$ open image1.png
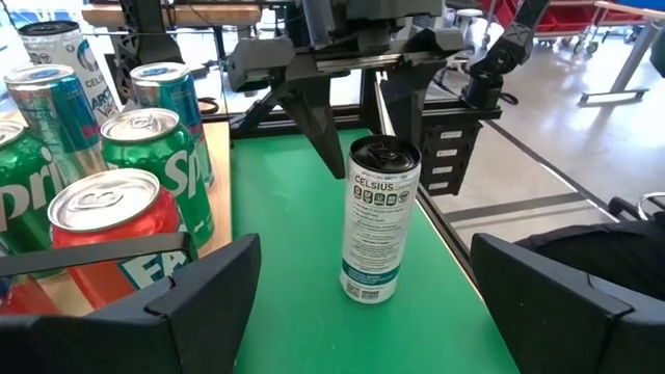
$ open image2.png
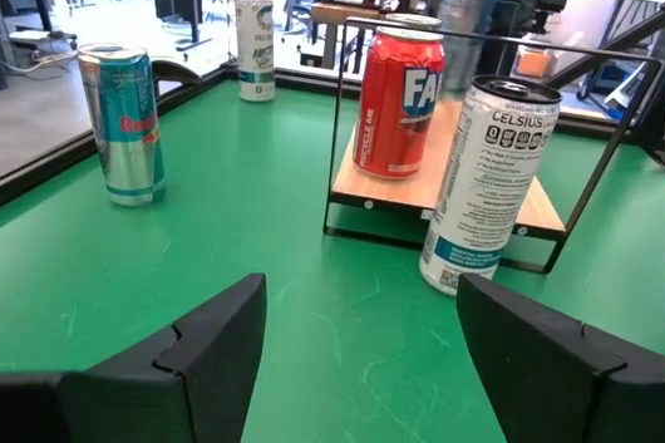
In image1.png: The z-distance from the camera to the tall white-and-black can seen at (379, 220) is 27.0 centimetres.
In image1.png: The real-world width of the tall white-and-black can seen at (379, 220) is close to 5.5 centimetres.
